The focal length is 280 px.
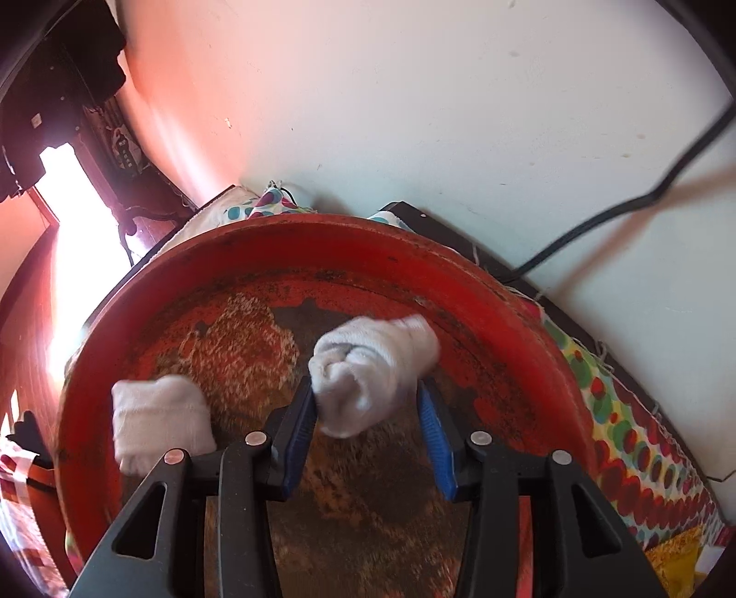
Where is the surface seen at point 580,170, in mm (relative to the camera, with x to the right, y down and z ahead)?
(119, -77, 112)

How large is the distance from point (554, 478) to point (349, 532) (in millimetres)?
118

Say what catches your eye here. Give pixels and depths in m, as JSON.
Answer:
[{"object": "red tray", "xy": [322, 244], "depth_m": 0.174}]

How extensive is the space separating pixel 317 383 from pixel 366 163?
0.202m

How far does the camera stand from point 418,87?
14.3 centimetres

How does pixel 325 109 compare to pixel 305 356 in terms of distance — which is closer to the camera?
pixel 305 356

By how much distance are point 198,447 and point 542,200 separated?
0.247 m

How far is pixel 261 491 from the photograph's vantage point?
0.060 metres

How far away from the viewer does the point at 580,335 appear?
177mm

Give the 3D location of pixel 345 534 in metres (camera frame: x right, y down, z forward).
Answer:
(-0.015, 0.125, 0.115)

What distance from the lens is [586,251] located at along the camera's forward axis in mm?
143

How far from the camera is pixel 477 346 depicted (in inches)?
6.31

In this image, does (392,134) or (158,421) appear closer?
(158,421)

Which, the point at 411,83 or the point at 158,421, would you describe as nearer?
the point at 158,421

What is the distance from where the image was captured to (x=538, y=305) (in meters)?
0.187

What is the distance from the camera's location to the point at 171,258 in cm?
15.2

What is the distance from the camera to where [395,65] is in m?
0.138

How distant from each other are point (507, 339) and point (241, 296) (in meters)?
0.173
